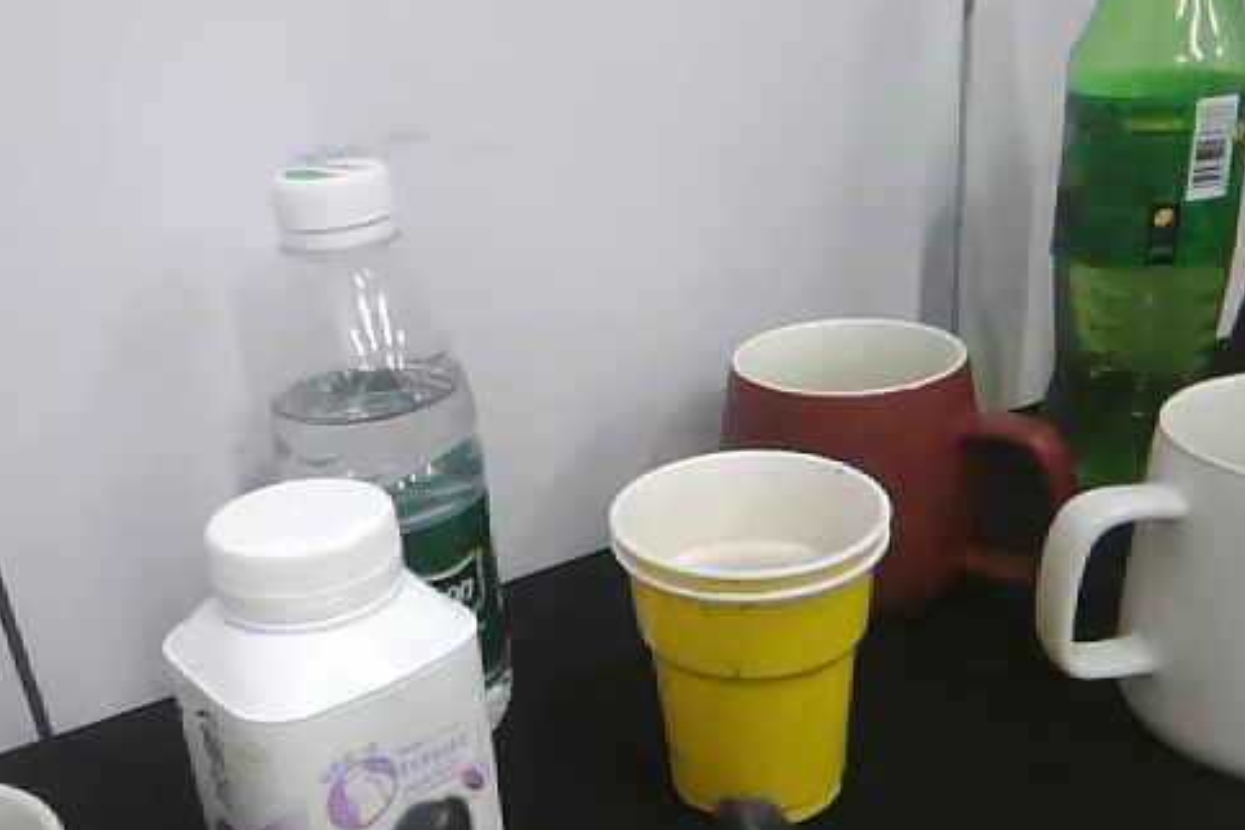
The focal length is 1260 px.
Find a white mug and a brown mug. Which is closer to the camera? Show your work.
White mug: pixel (1243, 650), depth ≈ 32.0 cm
Brown mug: pixel (890, 418), depth ≈ 39.4 cm
Compare the depths: 32.0 < 39.4
Closer: white mug
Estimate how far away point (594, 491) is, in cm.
48.8
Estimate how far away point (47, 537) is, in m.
0.393
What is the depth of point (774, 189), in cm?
48.6
